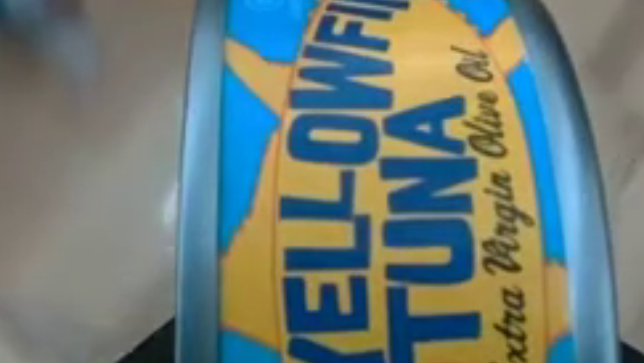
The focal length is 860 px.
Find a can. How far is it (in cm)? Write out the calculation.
Position in the image: (396, 282)
Edge pixels: (177, 293), (612, 298)
Apparent size = sqrt((612 - 177)**2 + (298 - 293)**2) = 435 px
Physical size ~ 3.4 cm
Distance = focal length * physical size / apparent size = 860 * 3.4 / 435 = 6.7 cm
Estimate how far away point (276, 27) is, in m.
0.077
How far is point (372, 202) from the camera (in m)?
0.066
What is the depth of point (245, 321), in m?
0.064
